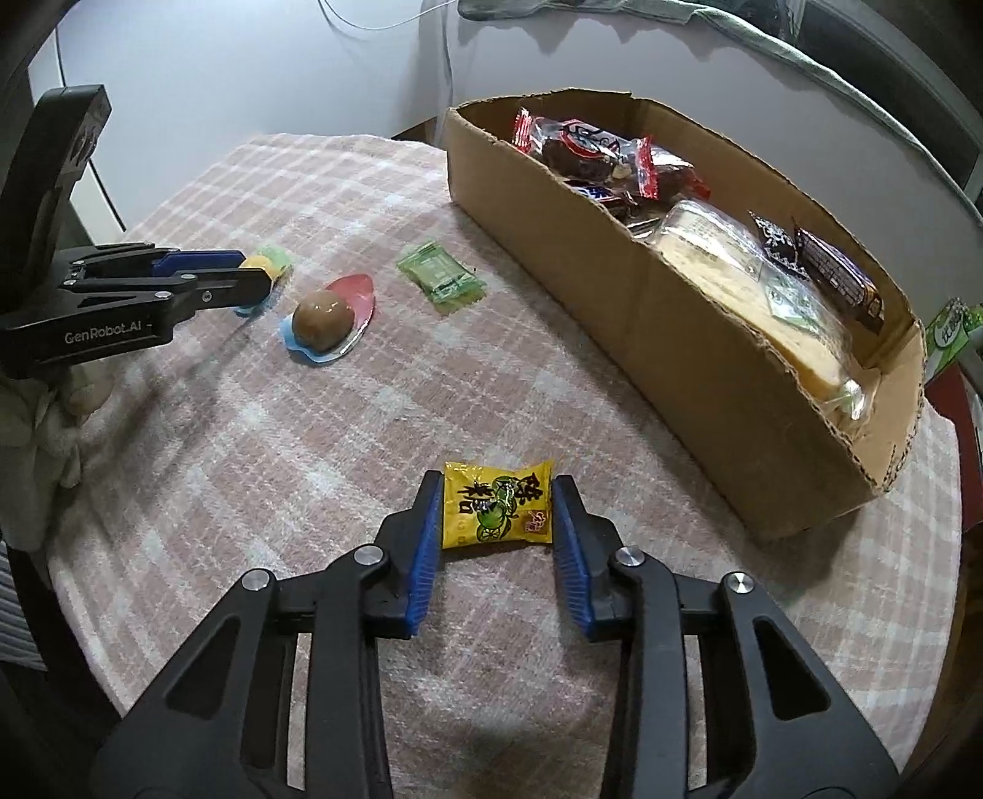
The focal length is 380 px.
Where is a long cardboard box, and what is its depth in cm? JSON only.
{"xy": [670, 289], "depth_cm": 10.0}
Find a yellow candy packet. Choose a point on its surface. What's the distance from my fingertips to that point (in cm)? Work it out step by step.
Where the fingertips would meet: pixel (497, 493), depth ≈ 12.9 cm
Yellow candy packet: pixel (498, 507), depth ≈ 11.5 cm
Forward = object depth − fingertip depth = 11.5 − 12.9 = -1.4 cm
Right of the fingertips ≈ 0.0 cm
Down from the fingertips ≈ 0.1 cm
Total distance = √(forward² + right² + down²) = √((-1.4)² + 0.0² + 0.1²) = 1.4 cm
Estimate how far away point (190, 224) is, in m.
0.224
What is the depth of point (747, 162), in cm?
17.4
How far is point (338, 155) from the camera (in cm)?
26.3
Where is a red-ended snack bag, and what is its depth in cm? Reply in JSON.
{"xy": [590, 154], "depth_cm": 16.8}
